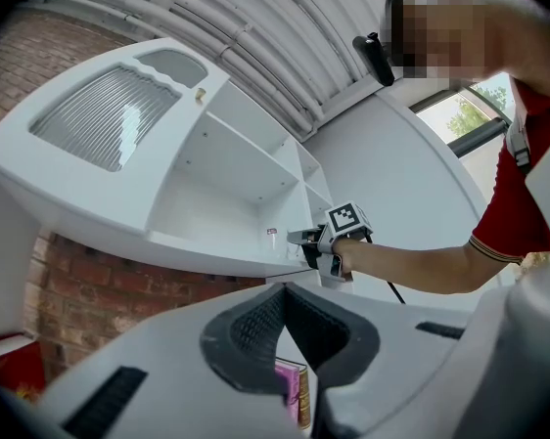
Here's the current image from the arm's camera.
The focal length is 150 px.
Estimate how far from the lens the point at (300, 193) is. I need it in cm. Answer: The camera is 52.5 cm from the point at (300, 193).
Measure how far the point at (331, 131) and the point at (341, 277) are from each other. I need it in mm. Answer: Estimated: 1564 mm.
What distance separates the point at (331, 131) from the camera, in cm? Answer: 134.3 cm from the camera.
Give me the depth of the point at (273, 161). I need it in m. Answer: Its depth is about 0.460 m.
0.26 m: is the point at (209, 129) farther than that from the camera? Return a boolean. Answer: True
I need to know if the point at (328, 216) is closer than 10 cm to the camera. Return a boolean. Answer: False
